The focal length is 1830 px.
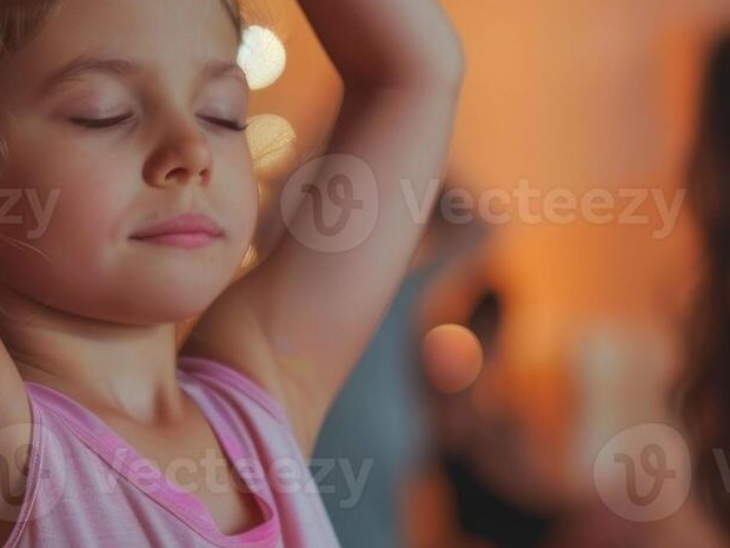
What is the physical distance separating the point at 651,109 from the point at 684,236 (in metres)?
0.27

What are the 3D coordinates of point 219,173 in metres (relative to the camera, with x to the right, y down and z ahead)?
(-0.06, -0.04, 0.75)

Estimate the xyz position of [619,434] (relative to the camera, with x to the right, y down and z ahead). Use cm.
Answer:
(48, 30, 352)

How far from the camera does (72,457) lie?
72 centimetres

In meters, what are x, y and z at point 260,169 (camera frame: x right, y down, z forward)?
(-0.06, -0.06, 1.02)

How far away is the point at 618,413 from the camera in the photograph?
3.53 metres

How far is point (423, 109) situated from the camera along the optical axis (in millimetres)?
887

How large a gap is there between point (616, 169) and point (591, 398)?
0.44 meters

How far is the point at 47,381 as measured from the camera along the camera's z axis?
77 centimetres

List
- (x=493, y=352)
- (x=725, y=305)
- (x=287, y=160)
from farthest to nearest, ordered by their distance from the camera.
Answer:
1. (x=493, y=352)
2. (x=725, y=305)
3. (x=287, y=160)

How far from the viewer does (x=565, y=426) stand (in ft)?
11.4

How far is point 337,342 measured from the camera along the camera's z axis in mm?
886

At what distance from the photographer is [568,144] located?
11.7 feet

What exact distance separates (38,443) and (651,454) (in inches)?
114

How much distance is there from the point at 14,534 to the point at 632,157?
295 cm

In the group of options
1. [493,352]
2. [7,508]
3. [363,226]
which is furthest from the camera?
[493,352]

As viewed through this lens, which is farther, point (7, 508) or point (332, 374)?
point (332, 374)

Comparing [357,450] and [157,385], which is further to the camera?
[357,450]

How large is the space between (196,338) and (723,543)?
2614 millimetres

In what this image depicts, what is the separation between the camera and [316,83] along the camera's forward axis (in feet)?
11.0

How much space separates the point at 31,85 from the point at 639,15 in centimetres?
295

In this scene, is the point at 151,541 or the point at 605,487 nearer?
the point at 151,541

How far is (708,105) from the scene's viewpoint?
1.97 meters
